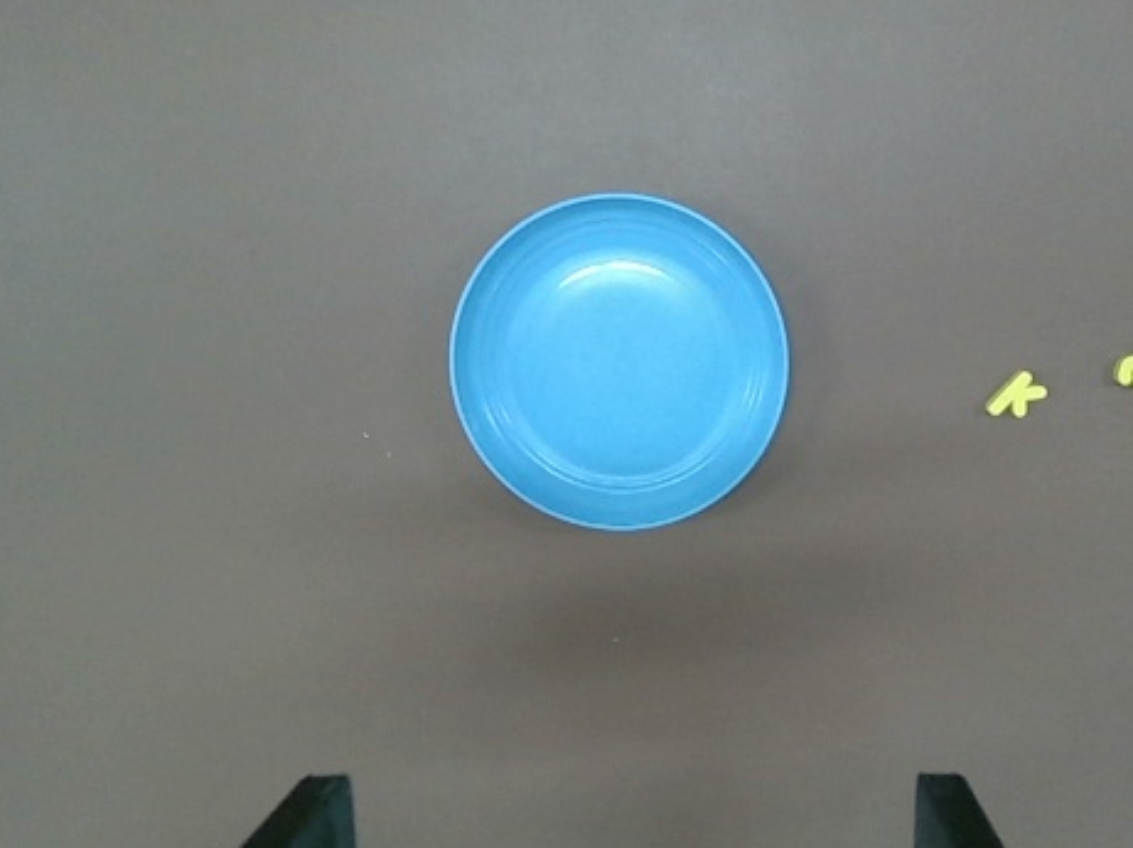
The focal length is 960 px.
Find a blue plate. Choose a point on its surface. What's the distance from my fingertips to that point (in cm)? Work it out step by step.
Where the fingertips would meet: pixel (638, 795), depth ≈ 16.4 cm
Blue plate: pixel (618, 337), depth ≈ 57.0 cm
Ahead = object depth − fingertip depth = 57.0 − 16.4 = 40.6 cm
Right of the fingertips ≈ -3.7 cm
Down from the fingertips ≈ -12.1 cm
Straight-line distance = √(ahead² + right² + down²) = √(40.6² + (-3.7)² + (-12.1)²) = 42.5 cm
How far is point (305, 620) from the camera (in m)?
0.606
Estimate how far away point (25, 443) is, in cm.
58.0
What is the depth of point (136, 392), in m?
0.576
